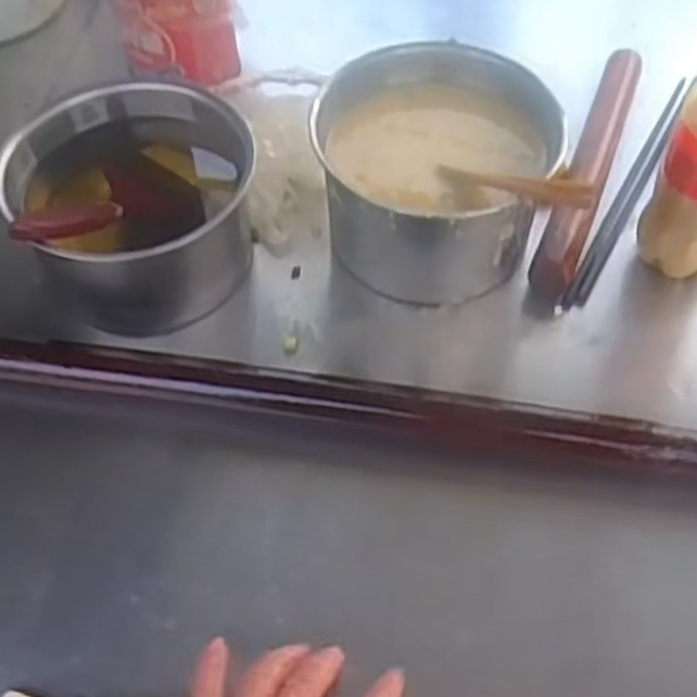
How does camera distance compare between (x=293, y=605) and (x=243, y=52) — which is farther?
(x=243, y=52)

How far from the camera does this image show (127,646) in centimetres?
50.9

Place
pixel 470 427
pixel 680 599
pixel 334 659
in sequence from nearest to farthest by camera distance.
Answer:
pixel 334 659
pixel 680 599
pixel 470 427

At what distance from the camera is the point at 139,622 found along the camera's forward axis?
20.37 inches

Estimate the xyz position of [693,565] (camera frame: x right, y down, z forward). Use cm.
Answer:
(21.8, 13.7, 54.8)

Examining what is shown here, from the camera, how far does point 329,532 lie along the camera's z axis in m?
0.547

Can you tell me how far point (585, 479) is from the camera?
1.916 ft

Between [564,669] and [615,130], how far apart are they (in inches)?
17.02

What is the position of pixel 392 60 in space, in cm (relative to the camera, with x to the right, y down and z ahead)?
(3.2, -21.0, 62.1)

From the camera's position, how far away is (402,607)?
0.538 metres

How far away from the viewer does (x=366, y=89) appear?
0.622 meters

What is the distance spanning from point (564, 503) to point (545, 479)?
2.0 centimetres

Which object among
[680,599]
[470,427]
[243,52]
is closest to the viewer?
[680,599]

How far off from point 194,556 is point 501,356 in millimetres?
296

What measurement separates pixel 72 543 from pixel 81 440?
6.7 centimetres

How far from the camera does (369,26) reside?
2.793ft

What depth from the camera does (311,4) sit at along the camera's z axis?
33.68 inches

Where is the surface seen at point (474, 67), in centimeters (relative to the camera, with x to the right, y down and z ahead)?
(9.1, -20.1, 61.0)

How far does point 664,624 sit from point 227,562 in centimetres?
27.1

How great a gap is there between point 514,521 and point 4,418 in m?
0.342

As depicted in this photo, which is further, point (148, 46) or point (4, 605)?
point (148, 46)

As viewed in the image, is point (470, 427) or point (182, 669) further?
point (470, 427)

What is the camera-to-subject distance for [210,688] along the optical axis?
46.3cm
